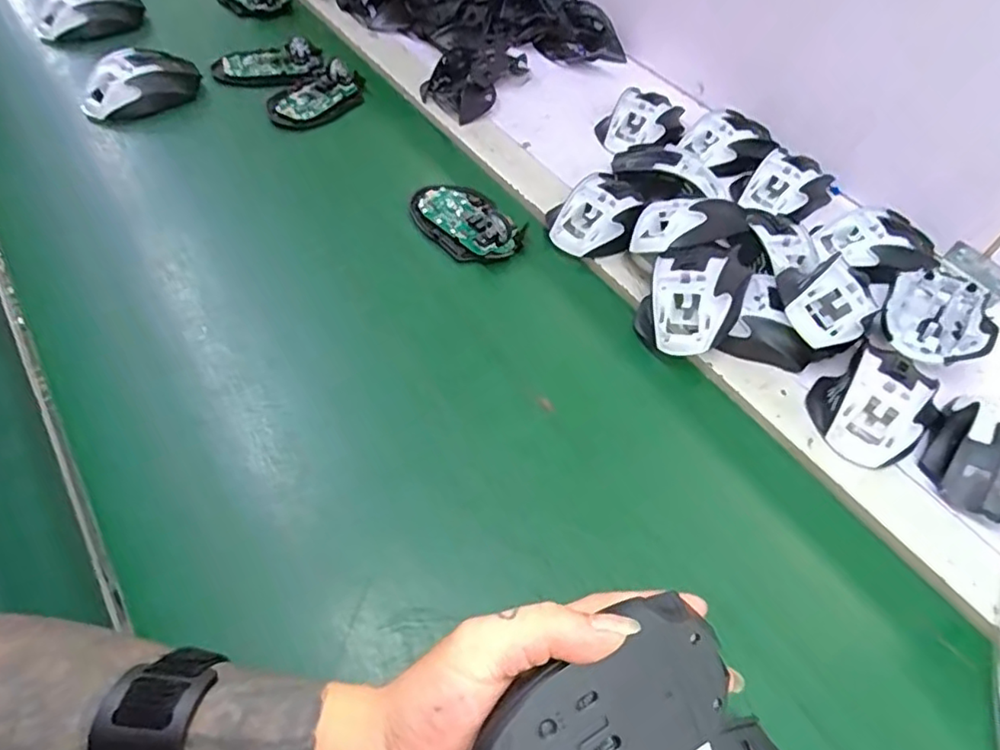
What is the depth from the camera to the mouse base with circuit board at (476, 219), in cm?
53.8
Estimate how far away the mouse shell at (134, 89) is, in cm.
61.2
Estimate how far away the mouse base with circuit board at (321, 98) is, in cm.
64.0
